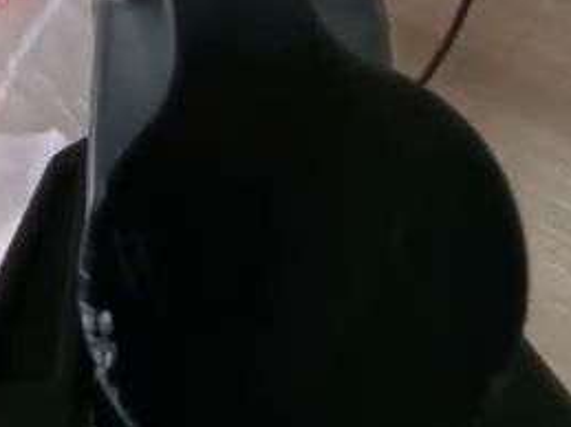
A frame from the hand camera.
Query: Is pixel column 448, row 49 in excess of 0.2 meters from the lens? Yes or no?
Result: Yes
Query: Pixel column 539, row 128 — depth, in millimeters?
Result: 387 millimeters
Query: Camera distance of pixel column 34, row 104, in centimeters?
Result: 45.4 centimeters
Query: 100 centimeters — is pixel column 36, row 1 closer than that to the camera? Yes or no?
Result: Yes
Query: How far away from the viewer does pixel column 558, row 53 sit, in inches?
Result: 15.4 inches
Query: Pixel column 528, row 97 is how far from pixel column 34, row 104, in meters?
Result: 0.293 meters
